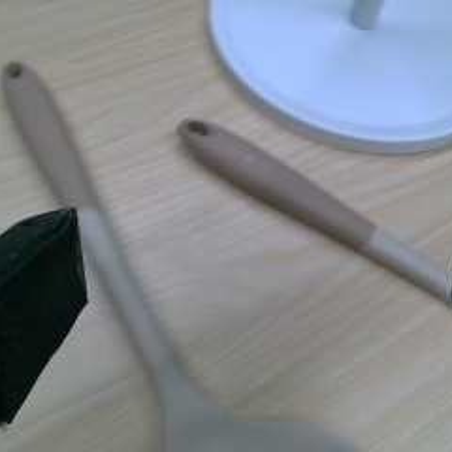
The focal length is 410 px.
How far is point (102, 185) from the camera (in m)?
0.220
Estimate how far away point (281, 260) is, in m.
0.210
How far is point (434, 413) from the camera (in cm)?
18.2
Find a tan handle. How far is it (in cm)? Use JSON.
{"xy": [230, 155], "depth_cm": 21.8}
